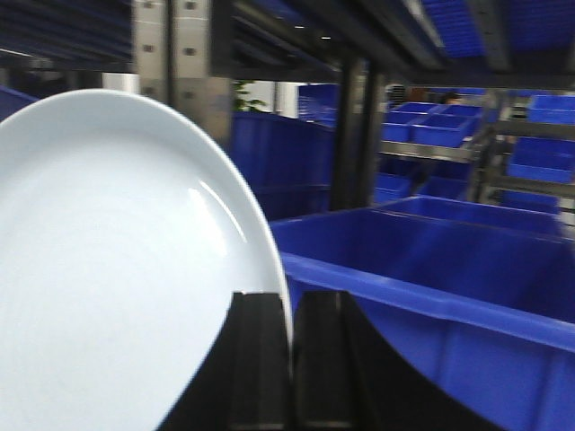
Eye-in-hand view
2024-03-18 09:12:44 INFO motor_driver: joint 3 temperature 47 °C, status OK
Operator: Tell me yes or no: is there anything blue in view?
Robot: Yes, there is.
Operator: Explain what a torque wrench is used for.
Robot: A torque wrench is used to tighten bolts or nuts to a specific torque.
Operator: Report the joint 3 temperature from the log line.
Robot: The joint 3 temperature is 47 °C.
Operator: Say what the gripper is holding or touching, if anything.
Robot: A white, round, plate-like object
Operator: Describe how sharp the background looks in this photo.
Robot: The background is slightly soft and blurry.
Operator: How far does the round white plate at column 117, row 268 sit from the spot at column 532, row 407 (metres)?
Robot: My estimate is 0.284 m.
